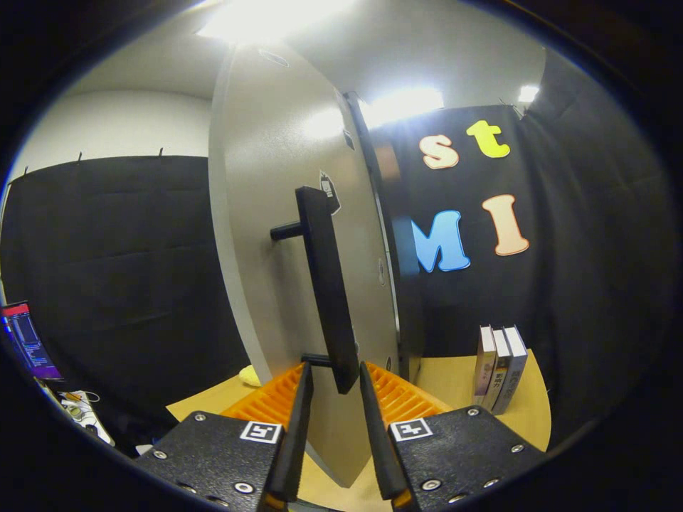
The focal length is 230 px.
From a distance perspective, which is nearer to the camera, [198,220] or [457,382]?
[457,382]

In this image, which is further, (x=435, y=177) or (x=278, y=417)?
(x=435, y=177)

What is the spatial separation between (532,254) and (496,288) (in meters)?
0.253

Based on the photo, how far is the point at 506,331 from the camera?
1.481 feet

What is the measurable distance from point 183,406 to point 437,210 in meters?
1.466

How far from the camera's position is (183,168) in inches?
43.85

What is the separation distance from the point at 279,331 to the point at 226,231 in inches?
2.87

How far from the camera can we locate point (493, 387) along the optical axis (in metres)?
0.378

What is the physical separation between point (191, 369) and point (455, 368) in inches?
50.66

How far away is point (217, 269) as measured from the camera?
118.7 centimetres

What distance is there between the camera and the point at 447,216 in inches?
39.71

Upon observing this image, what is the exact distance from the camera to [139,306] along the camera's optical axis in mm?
810

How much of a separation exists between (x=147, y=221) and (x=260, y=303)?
1292 millimetres

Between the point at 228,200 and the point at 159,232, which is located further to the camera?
the point at 159,232

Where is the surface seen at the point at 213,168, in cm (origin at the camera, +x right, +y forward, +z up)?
(-7.2, 11.0, 5.8)

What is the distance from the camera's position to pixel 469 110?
92.1 cm

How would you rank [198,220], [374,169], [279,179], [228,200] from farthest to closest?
[198,220] → [374,169] → [279,179] → [228,200]

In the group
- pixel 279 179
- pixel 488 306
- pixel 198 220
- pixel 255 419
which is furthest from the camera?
pixel 198 220

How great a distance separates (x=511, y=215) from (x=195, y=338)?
5.717ft

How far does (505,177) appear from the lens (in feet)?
2.829

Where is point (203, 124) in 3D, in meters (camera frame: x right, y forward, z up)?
(-1.124, 1.369, 1.260)

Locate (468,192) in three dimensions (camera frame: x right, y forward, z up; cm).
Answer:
(60.3, 95.8, 35.3)

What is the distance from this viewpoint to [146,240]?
2.963 ft
